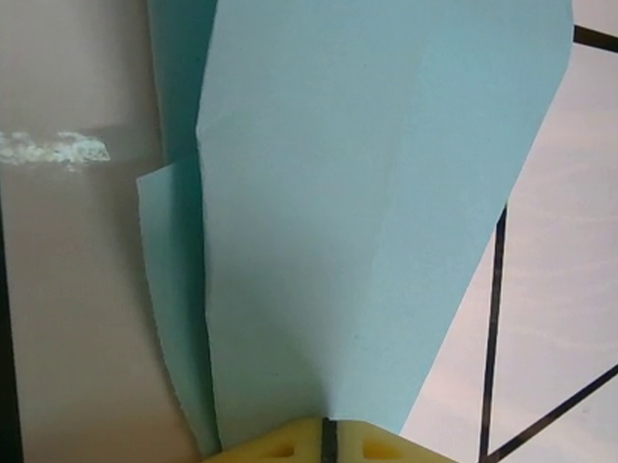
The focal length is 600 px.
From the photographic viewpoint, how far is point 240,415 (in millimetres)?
83

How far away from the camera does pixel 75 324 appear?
0.066m

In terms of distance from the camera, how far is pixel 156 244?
71 millimetres

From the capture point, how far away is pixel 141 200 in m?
0.069

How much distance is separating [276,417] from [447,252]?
0.045 m

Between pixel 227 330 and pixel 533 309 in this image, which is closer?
pixel 227 330

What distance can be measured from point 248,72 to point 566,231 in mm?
109

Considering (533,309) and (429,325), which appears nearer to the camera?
(429,325)

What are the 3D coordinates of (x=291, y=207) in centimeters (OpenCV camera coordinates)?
(-0.2, -0.3, 8.0)

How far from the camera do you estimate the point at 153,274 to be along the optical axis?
0.236 ft

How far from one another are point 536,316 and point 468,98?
6.5 cm

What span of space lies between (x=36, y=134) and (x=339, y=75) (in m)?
0.040

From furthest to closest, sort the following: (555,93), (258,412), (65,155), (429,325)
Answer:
(555,93) → (429,325) → (258,412) → (65,155)

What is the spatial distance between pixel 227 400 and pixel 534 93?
0.302 feet

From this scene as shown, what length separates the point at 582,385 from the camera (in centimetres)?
17.5

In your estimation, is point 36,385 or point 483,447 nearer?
point 36,385

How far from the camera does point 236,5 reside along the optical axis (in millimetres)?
70

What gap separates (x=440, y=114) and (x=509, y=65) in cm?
2.7

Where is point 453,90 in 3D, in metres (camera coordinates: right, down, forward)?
(0.026, -0.025, 0.105)

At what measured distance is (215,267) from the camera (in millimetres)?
75

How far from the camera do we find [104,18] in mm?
64

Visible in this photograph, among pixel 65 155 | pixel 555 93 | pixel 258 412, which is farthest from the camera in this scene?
pixel 555 93

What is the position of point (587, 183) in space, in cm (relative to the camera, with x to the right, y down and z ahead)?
(7.3, -1.3, 15.5)
